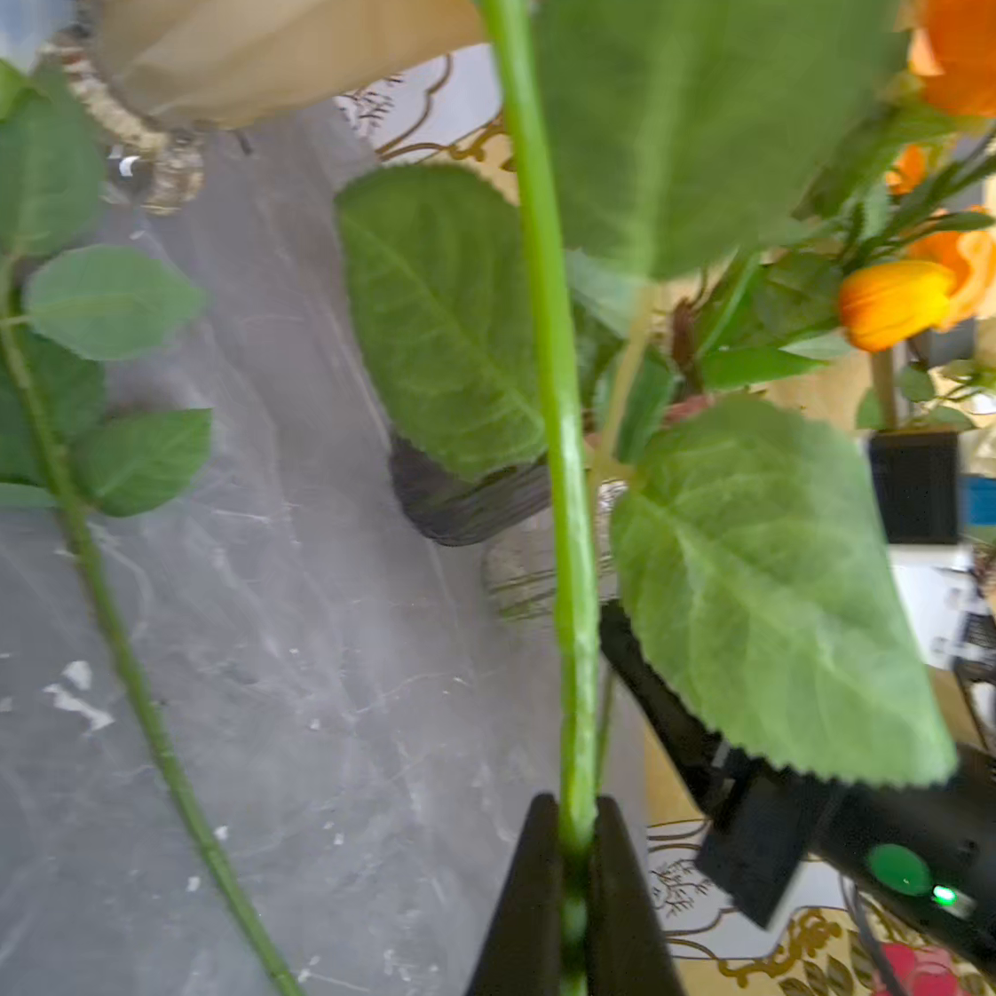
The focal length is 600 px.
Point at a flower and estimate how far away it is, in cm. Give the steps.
Pixel: (893, 298)
Edges: (880, 265), (914, 333)
Apparent span = sqrt((914 - 880)^2 + (333 - 265)^2) = 76 px
Actual span ≈ 3.2 cm
Depth = focal length * actual span / apparent span = 600 * 3.2 / 76 = 25.3 cm
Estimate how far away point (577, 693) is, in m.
0.081
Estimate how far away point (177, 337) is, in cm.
28.1
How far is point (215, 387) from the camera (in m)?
0.293
